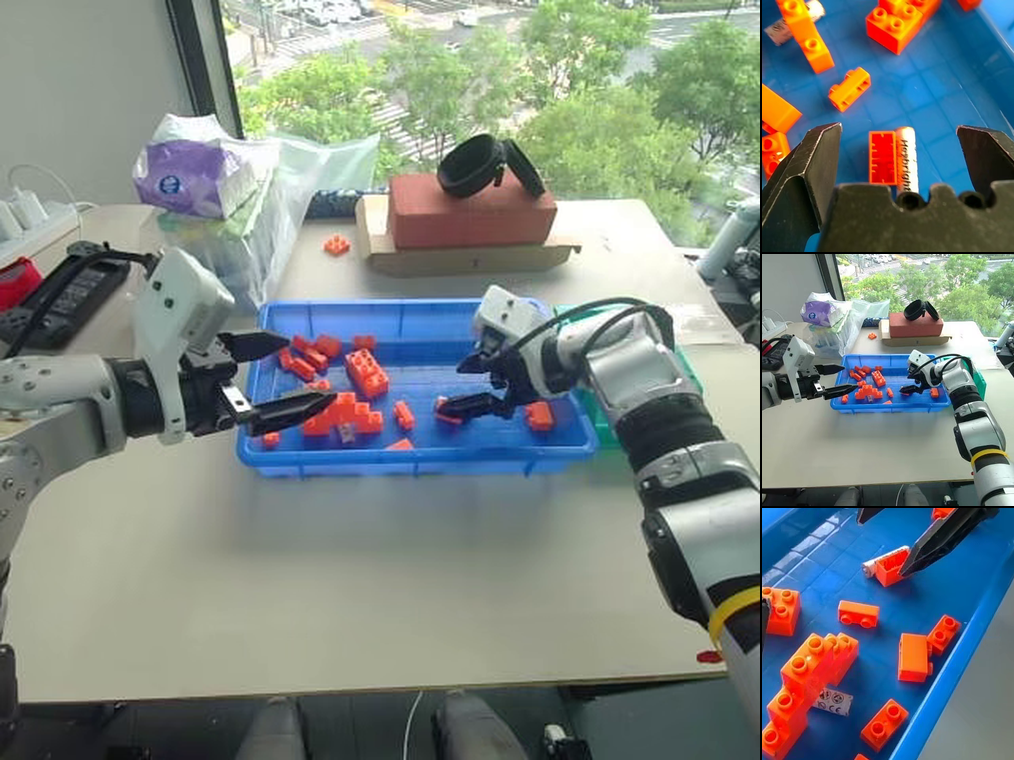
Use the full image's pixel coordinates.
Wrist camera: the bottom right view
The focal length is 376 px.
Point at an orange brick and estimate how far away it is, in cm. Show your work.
Pixel: (895, 569)
Opposite edges: (884, 555), (896, 582)
Size in the image = √((896 - 884)² + (582 - 555)²) = 30 px
True size ≈ 2.4 cm
Distance from the camera = focal length × true size / size in the image = 376 × 2.4 / 30 = 30.1 cm
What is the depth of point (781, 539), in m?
0.343
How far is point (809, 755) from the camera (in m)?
0.223
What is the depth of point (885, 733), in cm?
22.3
